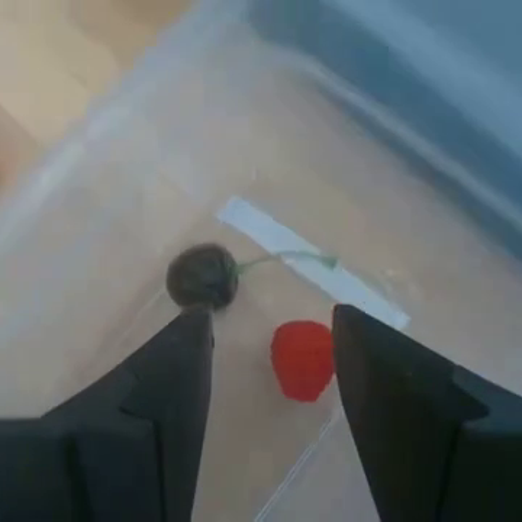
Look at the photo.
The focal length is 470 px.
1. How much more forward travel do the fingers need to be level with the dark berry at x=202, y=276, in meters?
0.060 m
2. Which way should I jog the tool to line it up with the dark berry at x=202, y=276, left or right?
Left
